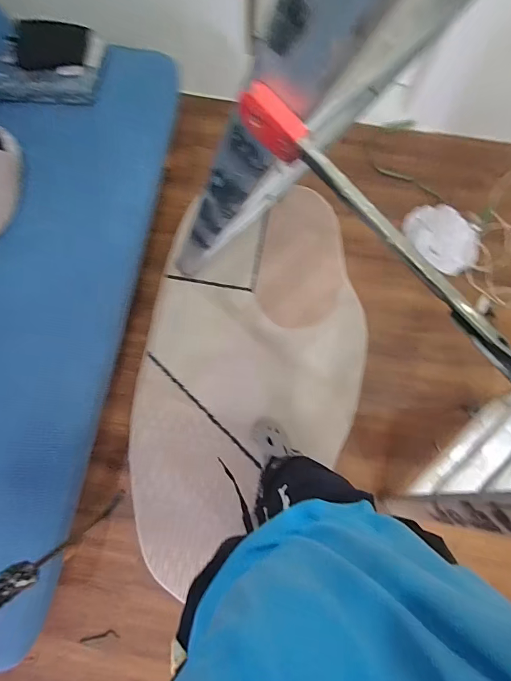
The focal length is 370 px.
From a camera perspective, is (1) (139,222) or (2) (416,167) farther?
(2) (416,167)

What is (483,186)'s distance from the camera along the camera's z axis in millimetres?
1588

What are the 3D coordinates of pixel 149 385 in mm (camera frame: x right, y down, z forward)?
(-387, 166, 1363)

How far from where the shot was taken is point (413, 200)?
1.66 metres

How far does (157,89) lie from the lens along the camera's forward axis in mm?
1205

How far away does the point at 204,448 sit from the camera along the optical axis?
1.33m

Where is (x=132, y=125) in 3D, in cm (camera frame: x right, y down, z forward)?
(-39.7, -69.2, 119.9)

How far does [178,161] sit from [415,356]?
1127 millimetres

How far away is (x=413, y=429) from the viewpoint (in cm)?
129.5

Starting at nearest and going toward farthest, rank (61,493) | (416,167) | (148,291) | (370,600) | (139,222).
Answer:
(370,600)
(61,493)
(139,222)
(148,291)
(416,167)

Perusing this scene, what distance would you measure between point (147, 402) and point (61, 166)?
81.7 centimetres

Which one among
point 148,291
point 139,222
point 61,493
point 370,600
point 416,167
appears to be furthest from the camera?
point 416,167

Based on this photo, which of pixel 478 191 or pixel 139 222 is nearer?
pixel 139 222

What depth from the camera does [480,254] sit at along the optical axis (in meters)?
1.52

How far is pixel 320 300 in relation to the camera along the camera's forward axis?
1.43 meters

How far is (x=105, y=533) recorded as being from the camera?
1.25 metres

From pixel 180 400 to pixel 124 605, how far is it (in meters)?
0.69

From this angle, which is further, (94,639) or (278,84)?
(94,639)

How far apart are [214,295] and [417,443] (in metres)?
0.90

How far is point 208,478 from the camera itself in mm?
1299

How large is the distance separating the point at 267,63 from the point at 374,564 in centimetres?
39.6

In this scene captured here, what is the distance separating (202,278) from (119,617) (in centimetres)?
116.9

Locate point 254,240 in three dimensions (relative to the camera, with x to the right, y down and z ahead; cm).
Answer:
(-0.6, -38.9, 144.8)
